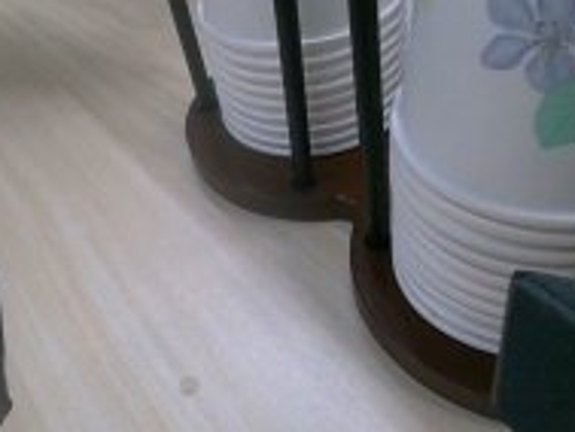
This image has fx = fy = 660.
deeper of the spot at [412, 314] and the stacked cup rims seen at [533, 244] = the spot at [412, 314]
deeper of the spot at [19, 177] and the spot at [68, 384] = the spot at [19, 177]
deeper of the spot at [342, 13] and the spot at [80, 83] = the spot at [80, 83]
the spot at [324, 424] camera distance = 18.2 centimeters
true distance the stacked cup rims seen at [533, 244] to the spot at [412, 314] = 5.1 centimeters
